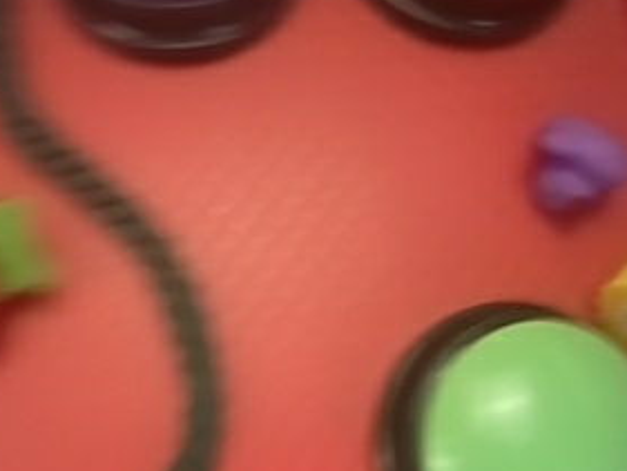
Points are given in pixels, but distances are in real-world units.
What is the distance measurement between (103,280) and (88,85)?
0.214ft

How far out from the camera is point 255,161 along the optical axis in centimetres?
24.8

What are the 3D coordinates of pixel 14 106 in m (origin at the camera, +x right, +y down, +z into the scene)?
(-0.096, -0.042, 0.242)

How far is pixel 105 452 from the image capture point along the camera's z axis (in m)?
0.218

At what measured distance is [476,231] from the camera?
0.822 feet

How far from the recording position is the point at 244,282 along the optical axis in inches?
9.30

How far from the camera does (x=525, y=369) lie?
0.202 meters

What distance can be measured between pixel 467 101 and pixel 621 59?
2.51 inches

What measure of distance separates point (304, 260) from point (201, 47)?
0.077m

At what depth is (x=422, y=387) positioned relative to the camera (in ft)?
0.684

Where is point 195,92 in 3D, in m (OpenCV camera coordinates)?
(-0.039, -0.047, 0.252)

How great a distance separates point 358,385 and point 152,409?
0.212 ft

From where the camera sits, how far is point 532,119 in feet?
0.867

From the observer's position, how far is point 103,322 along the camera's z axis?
8.98 inches

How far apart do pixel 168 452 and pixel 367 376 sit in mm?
66

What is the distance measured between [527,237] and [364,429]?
0.284 feet

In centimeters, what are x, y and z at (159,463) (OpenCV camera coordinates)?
(-4.7, 6.9, 21.8)

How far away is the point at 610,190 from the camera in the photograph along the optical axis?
0.239m

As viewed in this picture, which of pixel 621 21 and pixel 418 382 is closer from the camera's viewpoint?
pixel 418 382
